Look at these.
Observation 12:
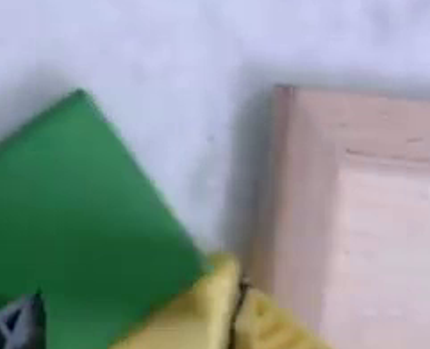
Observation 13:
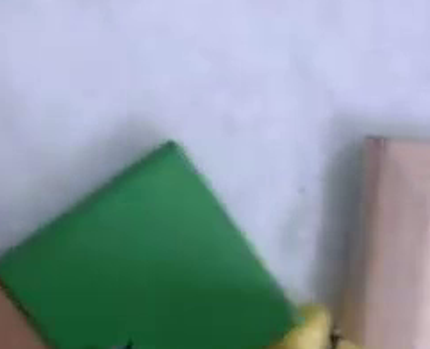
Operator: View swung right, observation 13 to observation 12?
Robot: yes
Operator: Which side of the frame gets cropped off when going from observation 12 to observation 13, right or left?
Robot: right
